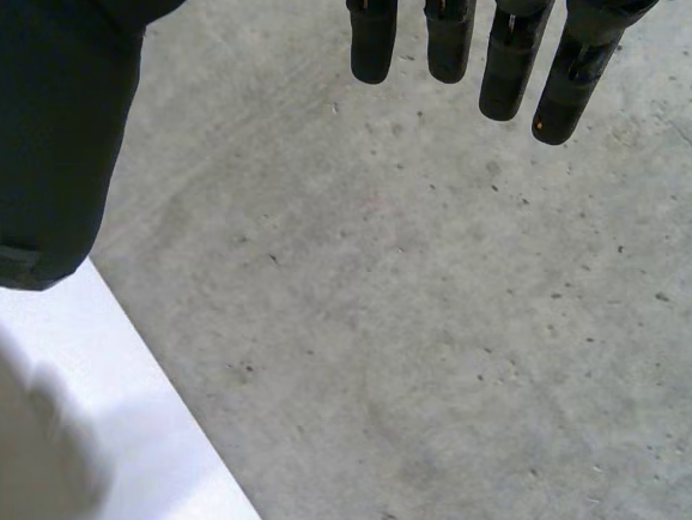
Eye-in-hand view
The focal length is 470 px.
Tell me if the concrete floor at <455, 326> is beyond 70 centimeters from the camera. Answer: no
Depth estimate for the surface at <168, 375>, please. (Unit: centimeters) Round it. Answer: Looks like 51 centimeters.
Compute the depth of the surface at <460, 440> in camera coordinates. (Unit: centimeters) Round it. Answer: The surface at <460, 440> sits about 46 centimeters away.
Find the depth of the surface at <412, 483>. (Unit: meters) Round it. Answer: Approximately 0.46 meters.
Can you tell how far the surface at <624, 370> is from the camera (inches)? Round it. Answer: That's 17 inches.
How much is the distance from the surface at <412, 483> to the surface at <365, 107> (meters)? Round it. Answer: Around 0.38 meters, point to point.
